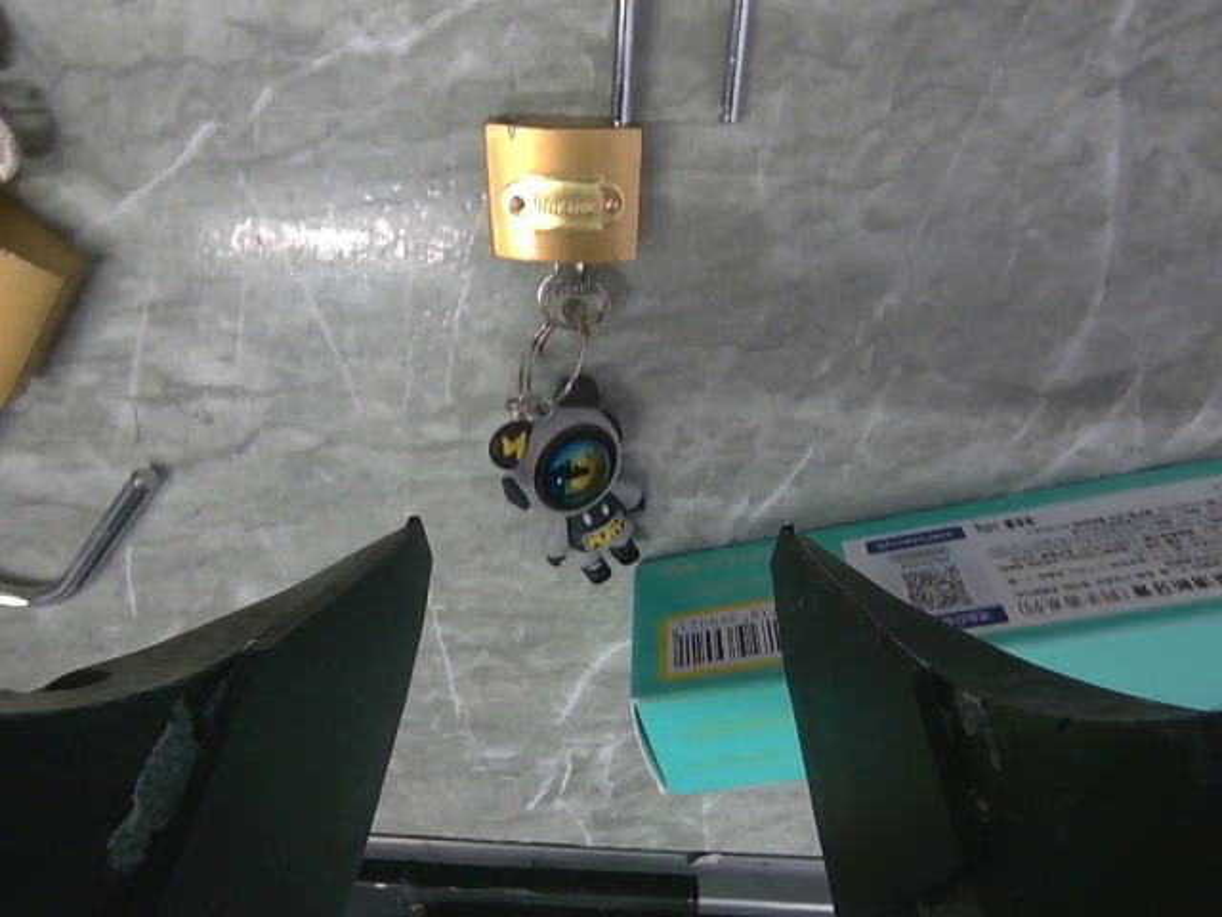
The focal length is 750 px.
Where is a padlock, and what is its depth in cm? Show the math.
Pixel: (562, 172)
Endpoints: (485, 131), (640, 131)
Size in the image = 640 − 485 = 155 px
Actual size ≈ 2.9 cm
Depth = focal length × actual size / size in the image = 750 × 2.9 / 155 = 14.0 cm
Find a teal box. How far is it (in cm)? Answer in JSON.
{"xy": [1093, 577], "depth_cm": 16.5}
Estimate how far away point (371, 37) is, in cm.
14.0
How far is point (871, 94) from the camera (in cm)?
14.3
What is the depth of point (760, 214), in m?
0.16
